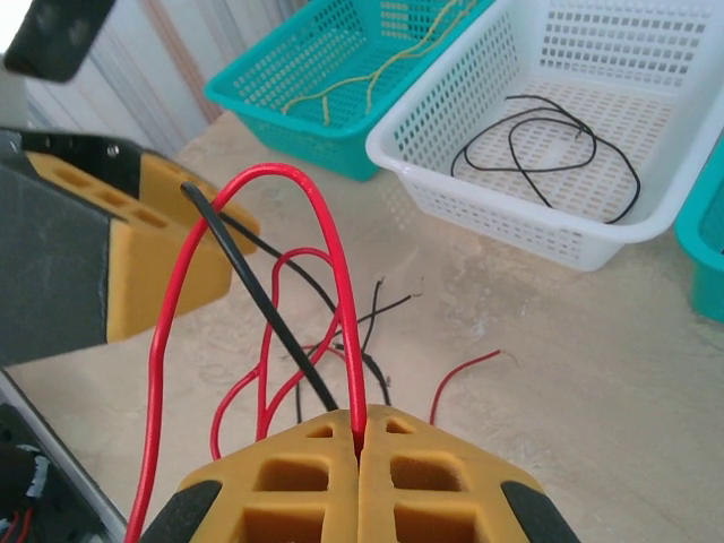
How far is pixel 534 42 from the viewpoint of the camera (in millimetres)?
565

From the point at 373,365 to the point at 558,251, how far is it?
192 mm

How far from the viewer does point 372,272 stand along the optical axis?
0.47 m

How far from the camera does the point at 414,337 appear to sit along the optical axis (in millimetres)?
413

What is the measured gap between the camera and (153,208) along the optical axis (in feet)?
0.68

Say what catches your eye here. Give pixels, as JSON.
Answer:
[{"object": "black cable", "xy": [255, 294]}, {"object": "red cable", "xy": [341, 284]}]

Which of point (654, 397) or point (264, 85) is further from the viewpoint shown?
point (264, 85)

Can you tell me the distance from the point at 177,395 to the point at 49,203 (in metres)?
0.36

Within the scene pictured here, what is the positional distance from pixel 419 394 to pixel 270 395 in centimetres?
13.7

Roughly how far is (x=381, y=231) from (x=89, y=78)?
0.47 metres

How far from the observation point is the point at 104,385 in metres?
0.46

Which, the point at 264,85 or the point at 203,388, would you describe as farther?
the point at 264,85

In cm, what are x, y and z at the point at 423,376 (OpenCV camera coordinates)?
(5.6, 9.4, 38.9)

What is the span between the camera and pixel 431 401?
1.230ft

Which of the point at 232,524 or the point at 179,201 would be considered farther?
the point at 179,201

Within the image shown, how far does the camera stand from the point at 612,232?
1.012 ft

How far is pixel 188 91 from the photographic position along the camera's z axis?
73.6 cm

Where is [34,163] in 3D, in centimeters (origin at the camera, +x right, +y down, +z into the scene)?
(-9.1, -3.0, 12.4)
